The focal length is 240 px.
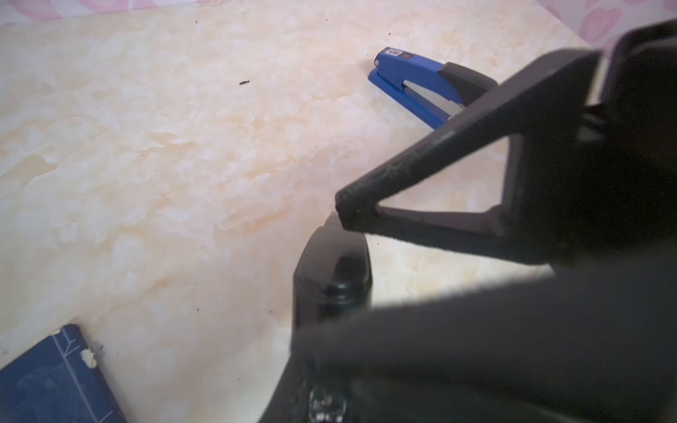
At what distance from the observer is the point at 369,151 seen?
27.7 cm

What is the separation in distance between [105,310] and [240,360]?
0.365ft

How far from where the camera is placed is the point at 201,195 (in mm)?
230

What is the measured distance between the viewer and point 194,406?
0.166m

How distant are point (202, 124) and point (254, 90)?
0.075 metres

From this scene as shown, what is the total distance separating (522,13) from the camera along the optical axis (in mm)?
460

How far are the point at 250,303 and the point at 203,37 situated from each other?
1.105 feet

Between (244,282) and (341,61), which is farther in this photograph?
(341,61)

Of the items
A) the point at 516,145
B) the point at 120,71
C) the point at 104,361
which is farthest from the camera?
the point at 120,71

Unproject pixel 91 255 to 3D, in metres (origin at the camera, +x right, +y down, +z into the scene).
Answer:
(-0.198, 0.035, 0.197)

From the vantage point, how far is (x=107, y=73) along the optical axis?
0.278 m

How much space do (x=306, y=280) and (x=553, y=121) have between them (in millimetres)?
81

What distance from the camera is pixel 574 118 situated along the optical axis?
0.209ft

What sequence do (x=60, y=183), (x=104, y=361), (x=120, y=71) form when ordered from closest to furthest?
(x=104, y=361)
(x=60, y=183)
(x=120, y=71)

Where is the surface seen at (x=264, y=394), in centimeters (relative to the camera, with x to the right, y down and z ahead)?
(-4.8, 12.6, 17.3)

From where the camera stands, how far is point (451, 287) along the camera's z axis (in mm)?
223

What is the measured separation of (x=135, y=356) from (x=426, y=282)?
24.1 centimetres

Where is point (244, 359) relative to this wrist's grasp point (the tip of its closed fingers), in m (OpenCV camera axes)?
(-0.064, 0.055, 0.086)

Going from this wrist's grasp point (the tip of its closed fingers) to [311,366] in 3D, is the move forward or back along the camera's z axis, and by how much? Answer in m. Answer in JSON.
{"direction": "back", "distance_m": 0.037}

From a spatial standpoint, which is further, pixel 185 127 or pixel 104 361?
pixel 185 127

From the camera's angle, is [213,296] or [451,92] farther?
[451,92]

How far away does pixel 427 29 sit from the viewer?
0.399 meters

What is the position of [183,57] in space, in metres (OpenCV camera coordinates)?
(-0.187, -0.183, 0.303)

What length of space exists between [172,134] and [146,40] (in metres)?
0.159

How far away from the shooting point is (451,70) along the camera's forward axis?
0.263m

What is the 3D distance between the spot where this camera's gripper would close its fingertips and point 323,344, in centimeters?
5.0

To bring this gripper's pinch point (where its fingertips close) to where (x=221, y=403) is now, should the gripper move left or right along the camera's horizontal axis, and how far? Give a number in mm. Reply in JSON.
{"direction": "left", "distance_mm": 76}
